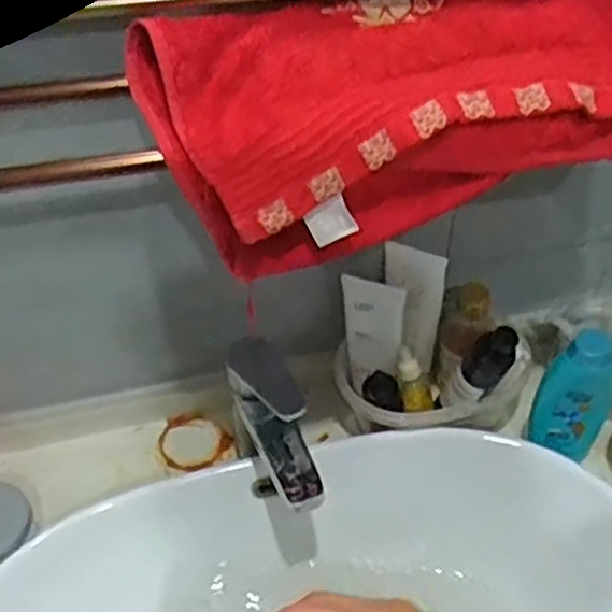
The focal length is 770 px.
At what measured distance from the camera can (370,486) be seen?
27.52 inches

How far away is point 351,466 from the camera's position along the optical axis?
0.70 meters

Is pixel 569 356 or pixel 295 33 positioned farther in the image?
pixel 569 356

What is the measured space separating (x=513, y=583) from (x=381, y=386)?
0.20 m

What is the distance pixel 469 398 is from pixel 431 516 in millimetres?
111

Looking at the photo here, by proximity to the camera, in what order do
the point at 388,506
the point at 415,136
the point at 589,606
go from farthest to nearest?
the point at 388,506 > the point at 589,606 > the point at 415,136

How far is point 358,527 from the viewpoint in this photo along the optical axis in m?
0.70

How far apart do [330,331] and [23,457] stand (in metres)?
0.32

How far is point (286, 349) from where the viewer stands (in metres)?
0.77

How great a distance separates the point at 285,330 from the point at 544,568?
0.32m

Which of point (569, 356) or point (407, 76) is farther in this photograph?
point (569, 356)

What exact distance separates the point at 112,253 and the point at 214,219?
0.21m

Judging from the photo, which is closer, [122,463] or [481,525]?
[481,525]

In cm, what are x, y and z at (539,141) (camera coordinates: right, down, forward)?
(14.7, -10.4, 47.8)

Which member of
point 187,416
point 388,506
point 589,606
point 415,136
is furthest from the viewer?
point 187,416

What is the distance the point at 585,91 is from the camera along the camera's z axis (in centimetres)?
47.1

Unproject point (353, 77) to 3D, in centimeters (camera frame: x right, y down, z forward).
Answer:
(2.9, -14.1, 47.5)

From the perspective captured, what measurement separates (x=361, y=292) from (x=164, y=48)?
302mm

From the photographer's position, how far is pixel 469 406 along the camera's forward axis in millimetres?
691

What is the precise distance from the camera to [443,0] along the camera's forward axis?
1.691 ft

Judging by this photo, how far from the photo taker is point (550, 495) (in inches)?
25.17

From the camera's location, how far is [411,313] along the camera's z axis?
2.359ft

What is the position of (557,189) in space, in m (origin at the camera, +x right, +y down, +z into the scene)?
(0.266, -0.123, 0.800)
